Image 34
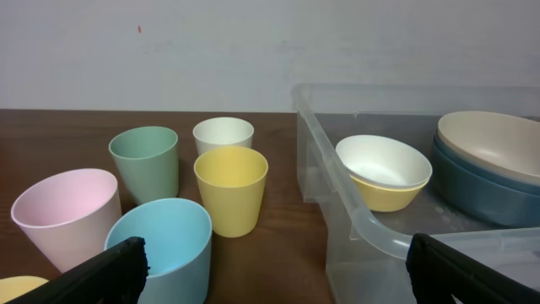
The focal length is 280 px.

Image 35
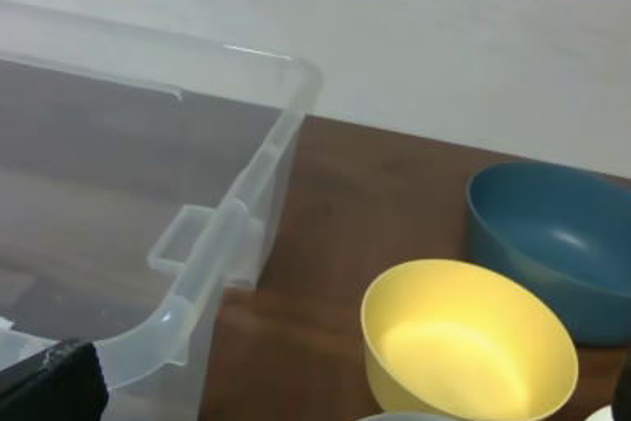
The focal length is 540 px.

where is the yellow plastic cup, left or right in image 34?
right
